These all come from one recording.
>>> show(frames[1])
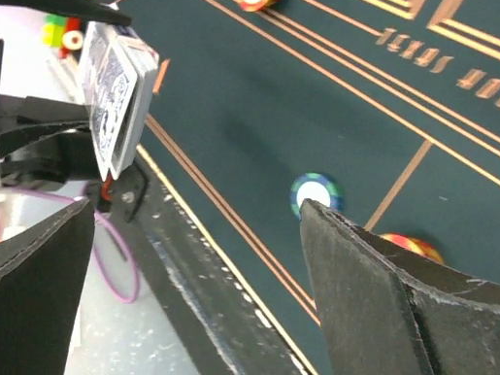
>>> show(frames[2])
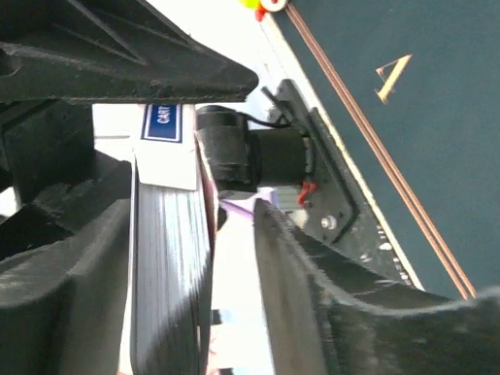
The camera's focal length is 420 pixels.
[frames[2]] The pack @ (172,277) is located 3.3 centimetres from the end effector's fingertips.
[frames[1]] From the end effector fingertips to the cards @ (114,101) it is 10.8 centimetres.
